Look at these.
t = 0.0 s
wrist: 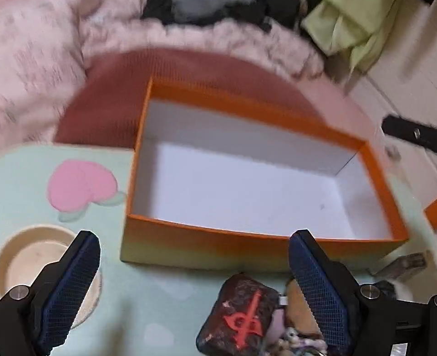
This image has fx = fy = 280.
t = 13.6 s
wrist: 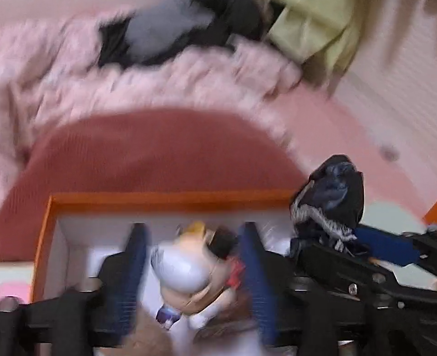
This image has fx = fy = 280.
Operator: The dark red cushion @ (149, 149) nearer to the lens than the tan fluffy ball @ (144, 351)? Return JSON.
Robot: {"answer": false}
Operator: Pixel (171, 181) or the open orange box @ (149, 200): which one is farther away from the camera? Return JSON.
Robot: {"answer": "pixel (171, 181)"}
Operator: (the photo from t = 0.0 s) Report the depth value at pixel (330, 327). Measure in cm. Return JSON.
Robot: {"answer_cm": 7.2}
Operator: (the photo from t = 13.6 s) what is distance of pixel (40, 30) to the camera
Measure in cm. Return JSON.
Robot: {"answer_cm": 65.7}
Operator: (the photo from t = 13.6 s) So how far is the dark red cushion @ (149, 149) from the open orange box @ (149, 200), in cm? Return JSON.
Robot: {"answer_cm": 8.7}
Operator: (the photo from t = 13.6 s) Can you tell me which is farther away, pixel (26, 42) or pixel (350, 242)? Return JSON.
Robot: {"answer": "pixel (26, 42)"}
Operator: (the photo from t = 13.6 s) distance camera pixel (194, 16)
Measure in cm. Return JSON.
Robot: {"answer_cm": 80.0}
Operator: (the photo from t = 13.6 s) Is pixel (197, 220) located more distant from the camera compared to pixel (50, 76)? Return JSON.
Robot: {"answer": false}
